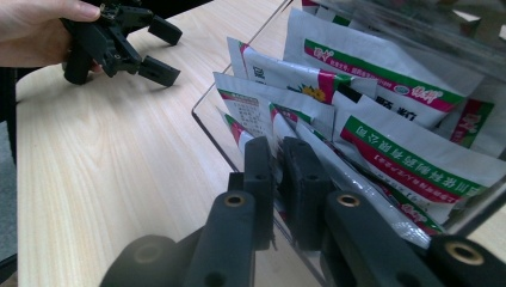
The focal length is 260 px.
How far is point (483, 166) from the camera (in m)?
0.09
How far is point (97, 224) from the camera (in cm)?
20.2
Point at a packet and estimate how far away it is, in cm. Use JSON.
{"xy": [426, 84], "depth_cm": 8.8}
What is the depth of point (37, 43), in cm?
27.6
